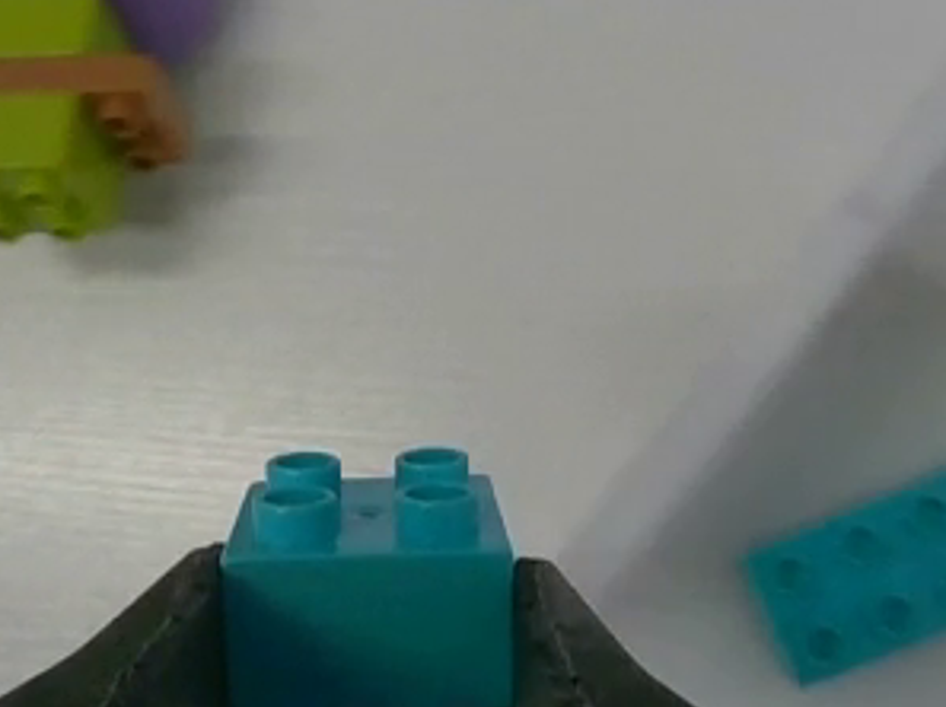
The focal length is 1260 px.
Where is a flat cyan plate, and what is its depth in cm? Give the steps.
Location: (912, 562)
Edge pixels: (880, 495), (939, 637)
Span in pixels = √((939 - 880)² + (637 - 495)²) = 154 px
Physical span ≈ 3.1 cm
Distance from the camera = focal length × physical span / span in pixels = 1260 × 3.1 / 154 = 25.4 cm
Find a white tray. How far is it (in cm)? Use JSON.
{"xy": [871, 249], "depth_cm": 21.9}
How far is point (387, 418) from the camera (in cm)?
30.4
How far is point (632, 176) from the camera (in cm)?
30.2
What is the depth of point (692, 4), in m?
0.30
